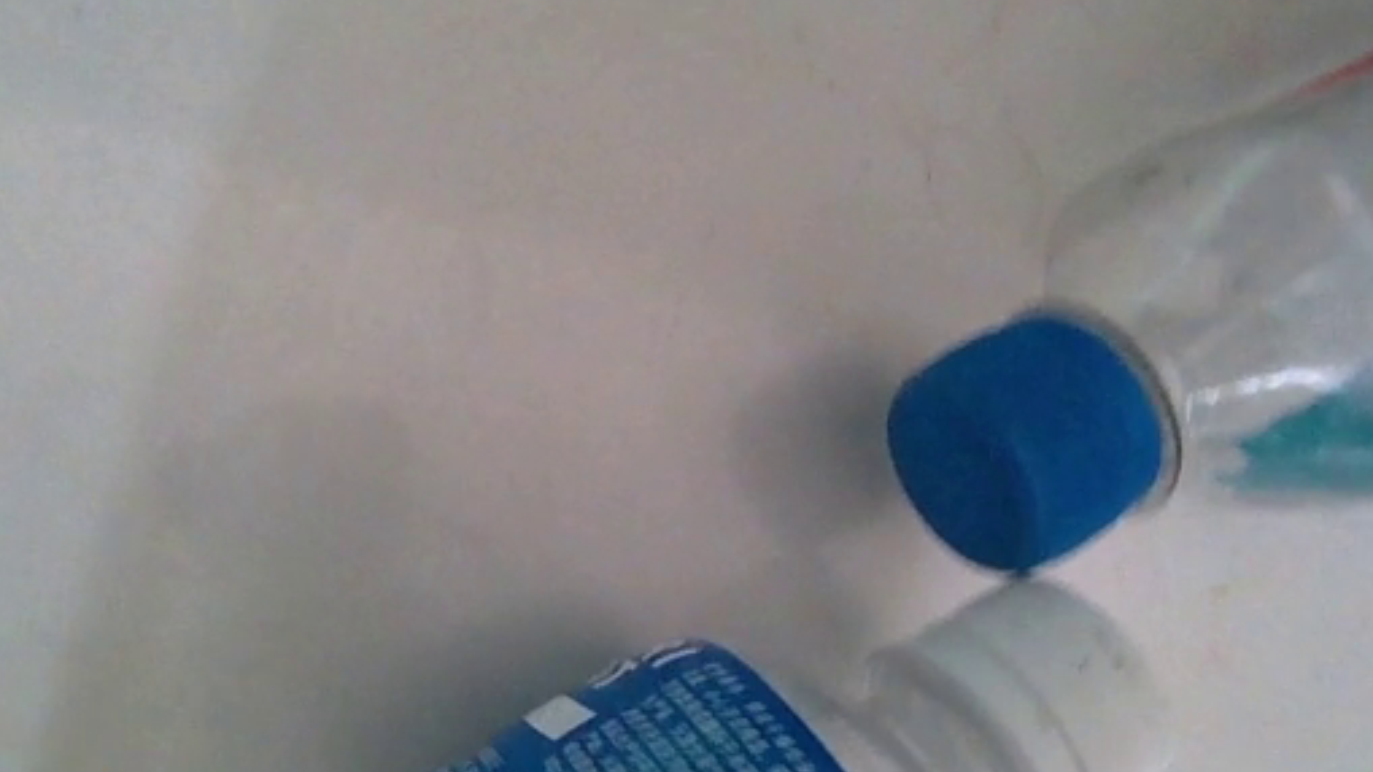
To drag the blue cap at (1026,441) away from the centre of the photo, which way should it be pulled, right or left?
Right

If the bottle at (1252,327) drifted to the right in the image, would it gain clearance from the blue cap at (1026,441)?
Yes

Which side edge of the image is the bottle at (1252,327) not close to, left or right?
Left

